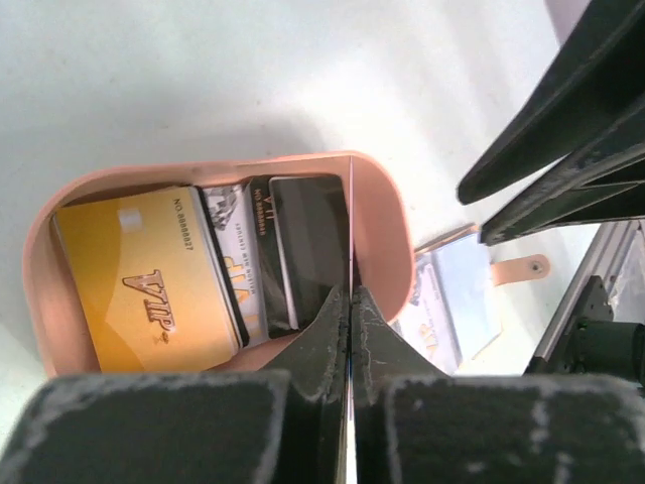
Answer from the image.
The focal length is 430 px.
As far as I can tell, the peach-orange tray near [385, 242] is 27.2 cm from the camera.
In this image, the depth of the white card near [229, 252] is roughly 22.9 cm.
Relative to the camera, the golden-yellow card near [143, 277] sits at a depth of 19.7 cm.
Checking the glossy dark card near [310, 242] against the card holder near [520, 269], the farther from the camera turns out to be the card holder.
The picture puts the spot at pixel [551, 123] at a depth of 14.9 cm.
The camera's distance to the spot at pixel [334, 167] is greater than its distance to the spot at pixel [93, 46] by 4.2 cm.
